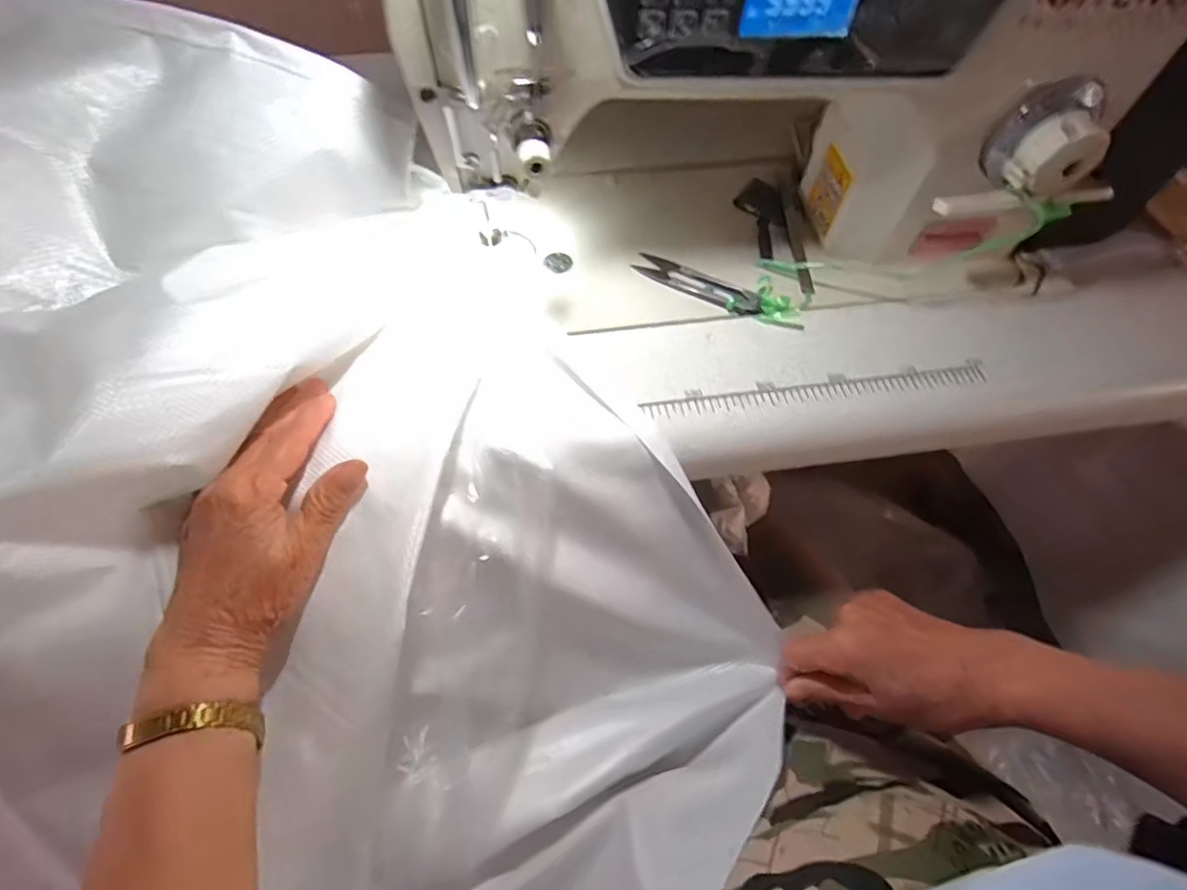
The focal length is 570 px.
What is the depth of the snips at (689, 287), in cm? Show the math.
Edge pixels: (632, 265), (760, 313)
Actual span ≈ 10.2 cm
Span in the image = √((760 − 632)² + (313 − 265)²) = 137 px
Depth = focal length × actual span / span in the image = 570 × 10.2 / 137 = 42.4 cm
